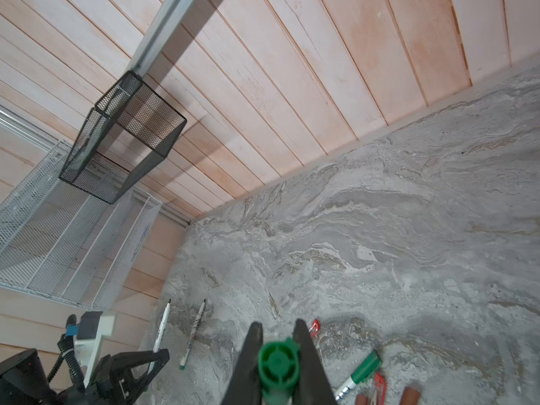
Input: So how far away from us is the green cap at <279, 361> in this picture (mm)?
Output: About 71 mm from the camera.
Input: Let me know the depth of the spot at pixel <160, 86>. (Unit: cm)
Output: 54.3 cm, roughly.
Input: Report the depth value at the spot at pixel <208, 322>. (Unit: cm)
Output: About 55.5 cm.
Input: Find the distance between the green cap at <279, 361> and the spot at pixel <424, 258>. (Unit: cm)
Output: Straight line: 30.4 cm.
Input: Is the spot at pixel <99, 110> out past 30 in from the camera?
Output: no
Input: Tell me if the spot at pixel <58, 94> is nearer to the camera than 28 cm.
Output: no
